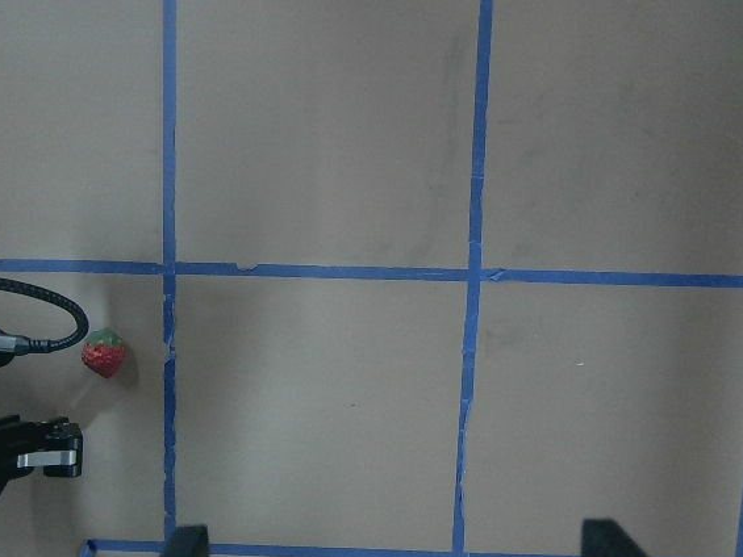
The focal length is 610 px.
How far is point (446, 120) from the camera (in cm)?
46.8
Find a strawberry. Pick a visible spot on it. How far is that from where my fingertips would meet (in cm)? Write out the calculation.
Where the fingertips would meet: pixel (391, 537), depth ≈ 16.0 cm
Strawberry: pixel (104, 348), depth ≈ 46.8 cm
Forward = object depth - fingertip depth = 46.8 - 16.0 = 30.8 cm
Right of the fingertips ≈ -19.7 cm
Down from the fingertips ≈ -3.4 cm
Distance = sqrt(forward^2 + right^2 + down^2) = sqrt(30.8^2 + (-19.7)^2 + (-3.4)^2) = 36.7 cm
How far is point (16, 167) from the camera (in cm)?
48.0
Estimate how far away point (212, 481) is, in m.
0.508
